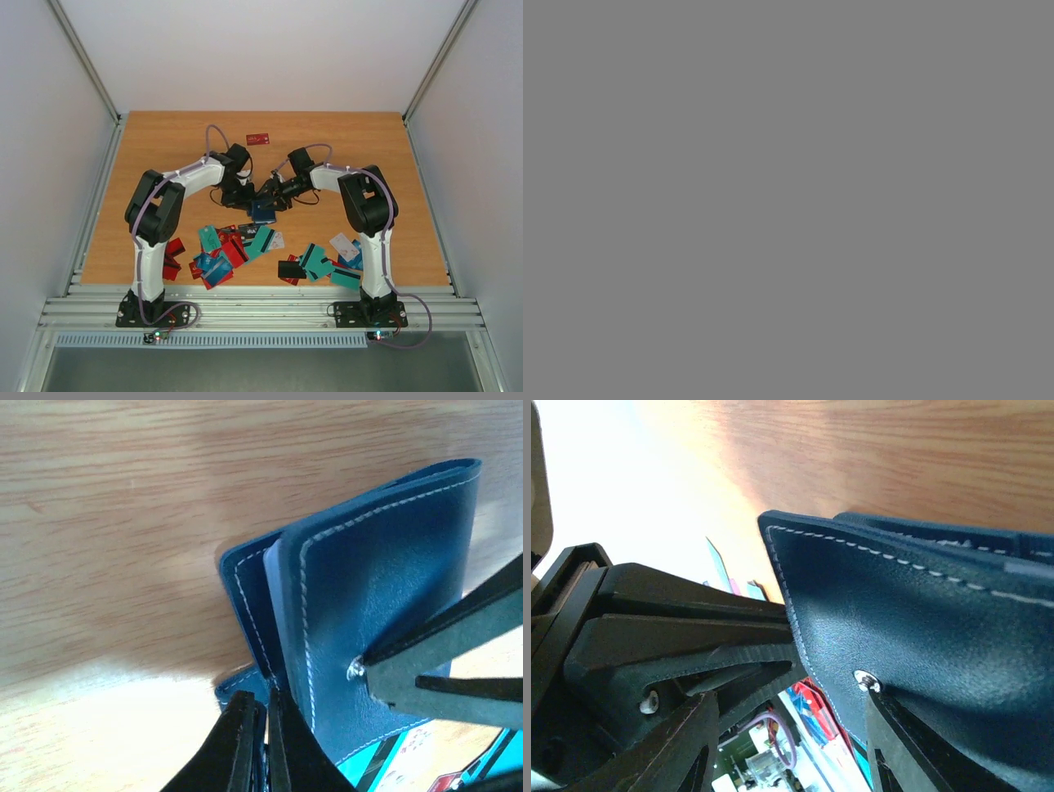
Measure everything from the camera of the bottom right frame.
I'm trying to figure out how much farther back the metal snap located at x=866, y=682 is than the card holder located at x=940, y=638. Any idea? 30mm
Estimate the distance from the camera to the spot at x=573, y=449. 505mm
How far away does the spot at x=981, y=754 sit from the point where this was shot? 71mm
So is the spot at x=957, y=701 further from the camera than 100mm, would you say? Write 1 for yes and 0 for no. 0
